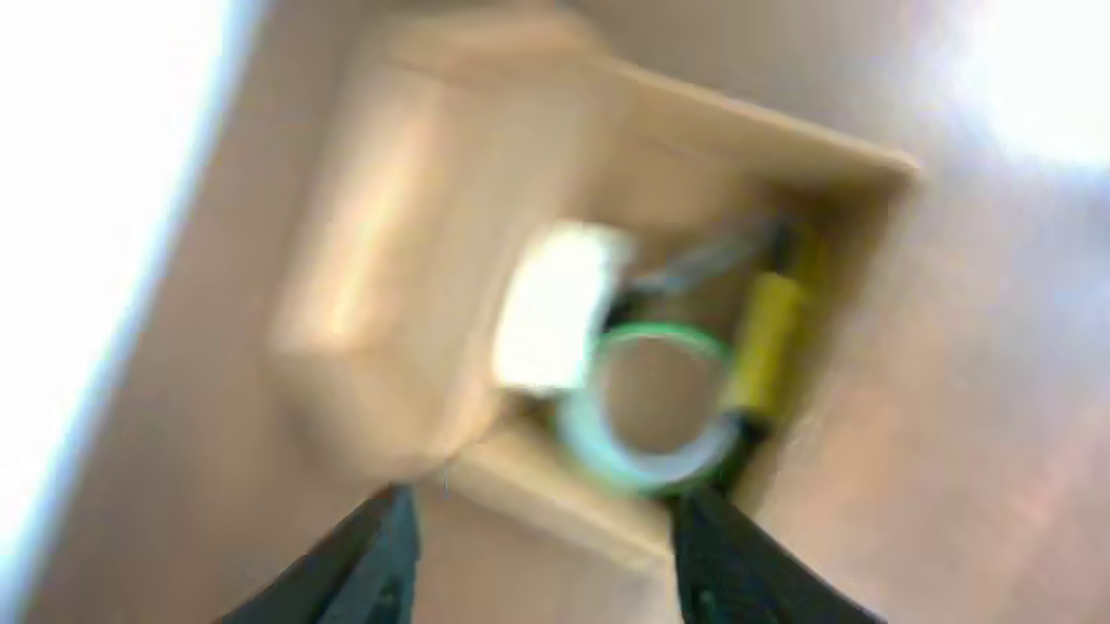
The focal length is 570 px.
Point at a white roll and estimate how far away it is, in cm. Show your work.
Position in the image: (559, 309)
Edges: (523, 388), (587, 225)
Size in pixels = √((587 - 523)² + (388 - 225)²) = 175 px
Real size ≈ 9.3 cm
Depth = focal length · real size / size in pixels = 570 · 9.3 / 175 = 30.3 cm
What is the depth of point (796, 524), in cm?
33.5
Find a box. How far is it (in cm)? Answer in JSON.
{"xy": [436, 260], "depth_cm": 38.2}
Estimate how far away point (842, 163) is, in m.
0.25
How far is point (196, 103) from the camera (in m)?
0.39
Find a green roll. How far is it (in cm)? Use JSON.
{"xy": [651, 408], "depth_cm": 34.6}
